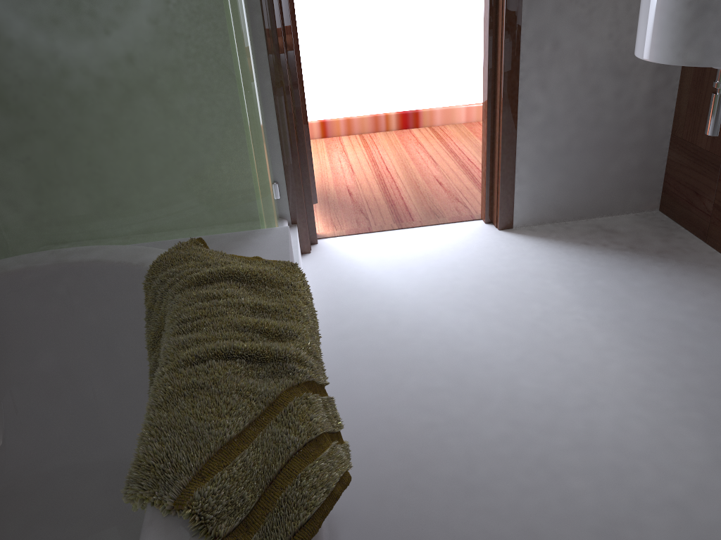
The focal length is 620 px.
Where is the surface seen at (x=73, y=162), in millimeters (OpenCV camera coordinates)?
(-656, -247, 1428)

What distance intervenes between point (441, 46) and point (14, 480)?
10.4 feet

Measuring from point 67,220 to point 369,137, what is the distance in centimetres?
248

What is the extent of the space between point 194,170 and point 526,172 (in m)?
1.38

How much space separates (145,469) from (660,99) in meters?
2.24

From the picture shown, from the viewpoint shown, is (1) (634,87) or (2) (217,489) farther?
(1) (634,87)

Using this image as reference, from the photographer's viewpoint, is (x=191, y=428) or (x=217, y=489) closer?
(x=217, y=489)

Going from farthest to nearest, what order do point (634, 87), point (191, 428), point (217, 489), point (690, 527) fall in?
1. point (634, 87)
2. point (690, 527)
3. point (191, 428)
4. point (217, 489)

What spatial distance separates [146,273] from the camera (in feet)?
4.35

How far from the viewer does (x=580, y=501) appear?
4.25 ft

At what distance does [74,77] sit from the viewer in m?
1.35

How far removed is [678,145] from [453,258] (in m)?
0.95

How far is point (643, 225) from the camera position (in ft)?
7.94

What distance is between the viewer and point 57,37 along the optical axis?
1306 millimetres

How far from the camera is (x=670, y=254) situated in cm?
220

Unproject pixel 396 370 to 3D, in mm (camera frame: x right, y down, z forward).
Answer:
(99, 279, 1734)

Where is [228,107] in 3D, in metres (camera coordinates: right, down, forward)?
(-0.30, -0.37, 1.41)

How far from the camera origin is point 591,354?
1727mm

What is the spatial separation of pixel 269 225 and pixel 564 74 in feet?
4.27

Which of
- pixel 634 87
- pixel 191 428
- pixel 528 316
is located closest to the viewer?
pixel 191 428

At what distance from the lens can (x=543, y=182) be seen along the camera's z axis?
241 cm

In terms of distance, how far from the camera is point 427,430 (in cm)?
151

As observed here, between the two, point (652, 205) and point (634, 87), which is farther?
point (652, 205)
